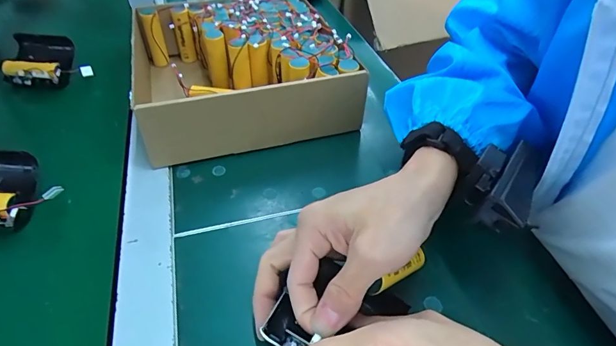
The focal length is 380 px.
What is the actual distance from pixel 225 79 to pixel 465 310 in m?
0.36

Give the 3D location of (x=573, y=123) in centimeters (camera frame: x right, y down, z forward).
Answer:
(15.6, -2.9, 22.7)

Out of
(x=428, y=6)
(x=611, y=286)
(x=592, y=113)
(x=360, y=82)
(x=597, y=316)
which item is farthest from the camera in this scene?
(x=428, y=6)

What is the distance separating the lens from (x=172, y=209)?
1.121 ft

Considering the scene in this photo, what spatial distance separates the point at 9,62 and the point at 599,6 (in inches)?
23.87

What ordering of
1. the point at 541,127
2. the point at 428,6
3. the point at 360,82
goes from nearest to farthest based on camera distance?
the point at 541,127
the point at 360,82
the point at 428,6

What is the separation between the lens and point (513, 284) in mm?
295

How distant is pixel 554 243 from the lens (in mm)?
291

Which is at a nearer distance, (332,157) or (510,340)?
(510,340)

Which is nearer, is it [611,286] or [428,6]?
[611,286]

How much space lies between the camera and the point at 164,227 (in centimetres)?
32.5

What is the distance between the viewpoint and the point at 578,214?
0.26 metres

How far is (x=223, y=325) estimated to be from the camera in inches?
10.77

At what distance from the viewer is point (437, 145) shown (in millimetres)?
264

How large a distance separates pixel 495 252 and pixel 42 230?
37.9 centimetres

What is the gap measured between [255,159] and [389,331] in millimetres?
232

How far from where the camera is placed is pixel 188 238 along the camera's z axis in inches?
12.71

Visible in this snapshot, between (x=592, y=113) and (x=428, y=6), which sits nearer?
(x=592, y=113)

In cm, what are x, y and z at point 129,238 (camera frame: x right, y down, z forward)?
(-15.1, 5.4, 31.8)

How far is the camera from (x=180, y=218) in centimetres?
33.6

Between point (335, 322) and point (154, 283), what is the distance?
14.6 centimetres

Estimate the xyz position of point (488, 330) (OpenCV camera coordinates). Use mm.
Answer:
(129, 112, 279)

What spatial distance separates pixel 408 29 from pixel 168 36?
403 millimetres
